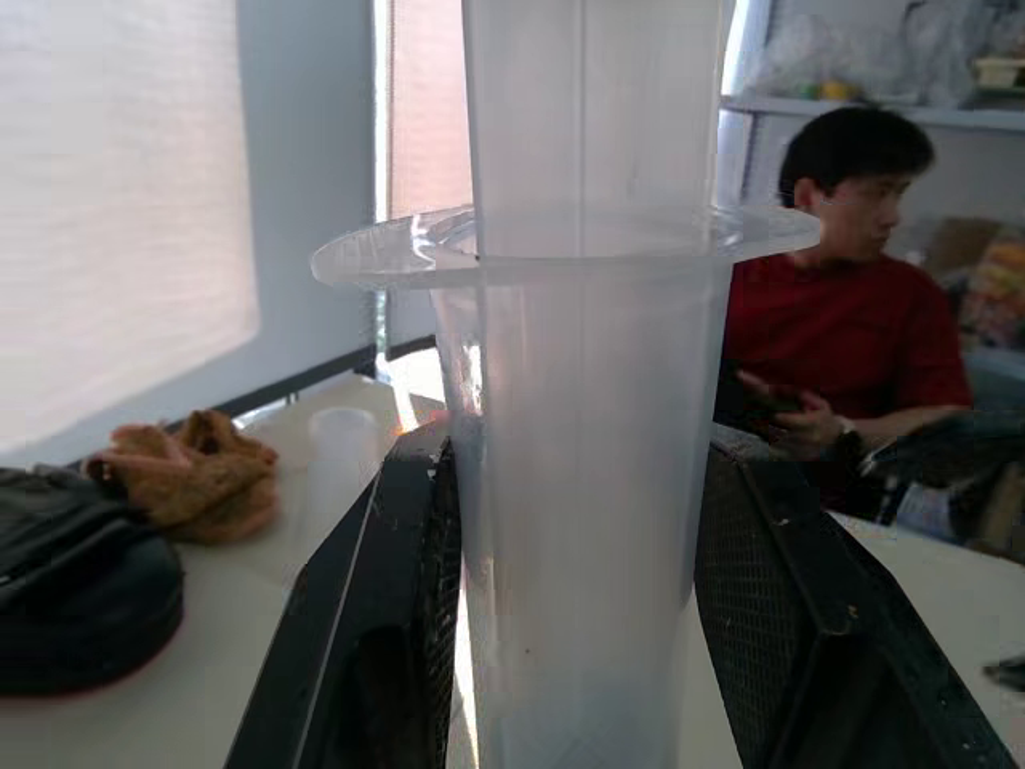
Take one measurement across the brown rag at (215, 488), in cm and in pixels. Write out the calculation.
Actual span ≈ 13.3 cm
Edges: (132, 424), (264, 526)
Apparent span = √((264 − 132)² + (526 − 424)²) = 167 px
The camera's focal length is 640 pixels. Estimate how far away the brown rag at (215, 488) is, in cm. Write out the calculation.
Depth = focal length × actual span / apparent span = 640 × 13.3 / 167 = 51.0 cm
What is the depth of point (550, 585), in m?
0.087
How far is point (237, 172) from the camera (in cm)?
83.2
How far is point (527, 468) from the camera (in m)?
0.081
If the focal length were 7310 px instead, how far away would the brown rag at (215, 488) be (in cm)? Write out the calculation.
Depth = focal length × actual span / apparent span = 7310 × 13.3 / 167 = 582.2 cm
